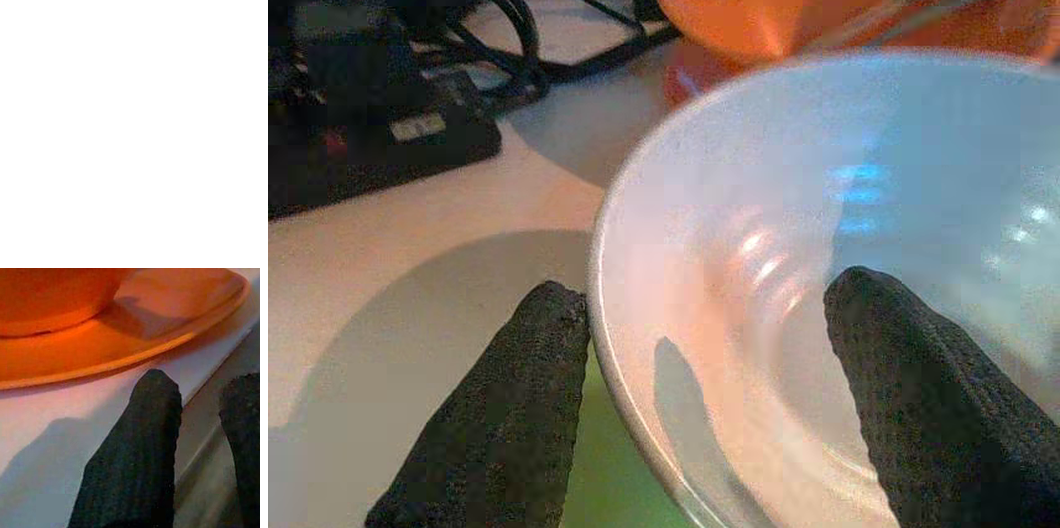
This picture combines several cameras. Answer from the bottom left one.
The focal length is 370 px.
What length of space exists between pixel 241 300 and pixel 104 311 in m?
0.085

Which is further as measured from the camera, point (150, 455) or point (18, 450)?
point (18, 450)

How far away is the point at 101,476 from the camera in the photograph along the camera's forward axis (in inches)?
2.73

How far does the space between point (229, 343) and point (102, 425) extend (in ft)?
0.262

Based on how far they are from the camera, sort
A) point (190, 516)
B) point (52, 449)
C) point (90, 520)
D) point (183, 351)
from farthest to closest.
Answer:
point (183, 351)
point (52, 449)
point (190, 516)
point (90, 520)

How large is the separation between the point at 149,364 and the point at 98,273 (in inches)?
1.94

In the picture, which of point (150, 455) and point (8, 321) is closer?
point (150, 455)

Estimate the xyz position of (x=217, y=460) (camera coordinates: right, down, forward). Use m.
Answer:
(0.029, 0.020, 0.118)

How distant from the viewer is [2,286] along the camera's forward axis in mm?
154

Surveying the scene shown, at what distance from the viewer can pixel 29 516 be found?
0.115 metres

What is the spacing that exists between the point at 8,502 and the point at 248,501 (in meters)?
0.080

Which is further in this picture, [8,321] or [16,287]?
[8,321]

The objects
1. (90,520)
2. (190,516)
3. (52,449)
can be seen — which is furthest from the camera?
(52,449)

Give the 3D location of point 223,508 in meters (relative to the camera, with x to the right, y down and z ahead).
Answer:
(0.028, 0.033, 0.107)

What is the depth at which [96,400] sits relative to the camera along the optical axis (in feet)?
0.512

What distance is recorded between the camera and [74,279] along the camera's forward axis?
163 millimetres

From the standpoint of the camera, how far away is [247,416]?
0.079 metres

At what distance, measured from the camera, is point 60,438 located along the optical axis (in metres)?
0.141

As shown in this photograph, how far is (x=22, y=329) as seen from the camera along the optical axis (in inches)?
7.87

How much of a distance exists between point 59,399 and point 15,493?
0.048 meters

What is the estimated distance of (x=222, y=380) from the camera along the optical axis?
153mm

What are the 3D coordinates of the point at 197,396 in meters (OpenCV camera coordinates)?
(0.028, -0.001, 0.147)
